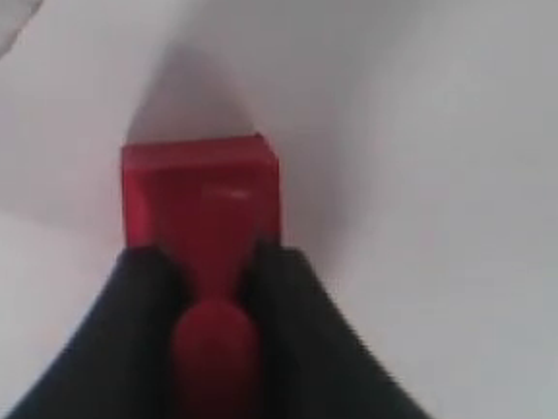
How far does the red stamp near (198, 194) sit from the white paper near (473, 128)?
approx. 4.6 centimetres
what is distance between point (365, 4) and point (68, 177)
approx. 4.9 centimetres
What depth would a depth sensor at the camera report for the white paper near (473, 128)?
approx. 14.2 centimetres
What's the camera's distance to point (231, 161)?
approx. 12.0 centimetres
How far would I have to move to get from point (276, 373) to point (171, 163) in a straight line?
approx. 3.5 centimetres
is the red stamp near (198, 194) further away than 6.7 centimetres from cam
yes
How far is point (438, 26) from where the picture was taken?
approx. 13.8 centimetres
